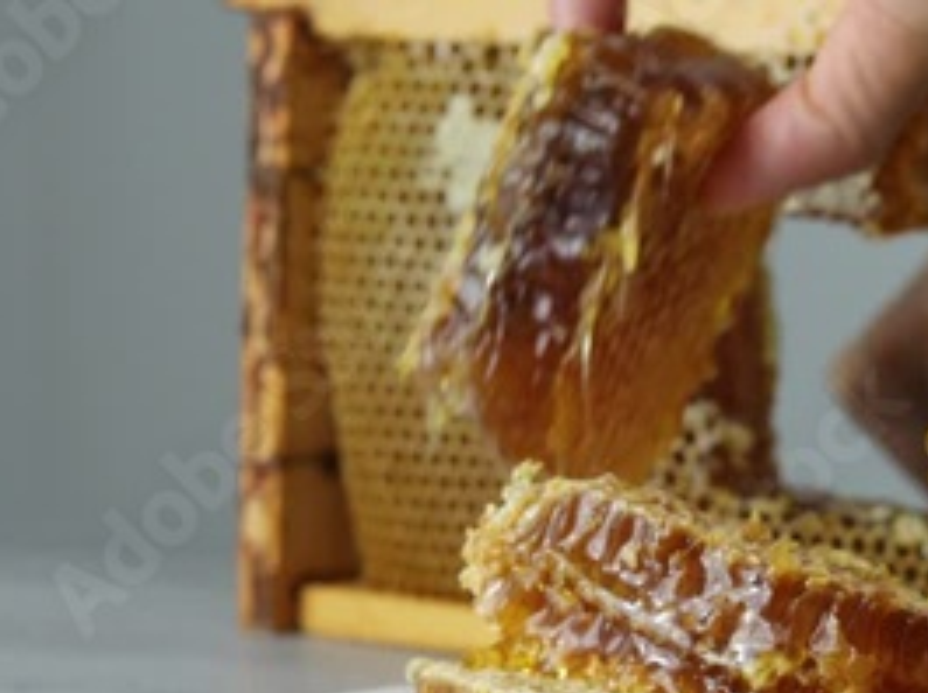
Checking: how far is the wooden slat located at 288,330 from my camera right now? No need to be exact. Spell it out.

One thousand twenty-three millimetres

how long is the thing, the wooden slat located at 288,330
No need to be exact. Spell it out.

One hundred thirty-five millimetres

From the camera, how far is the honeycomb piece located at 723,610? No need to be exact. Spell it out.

Seven hundred sixty-seven millimetres

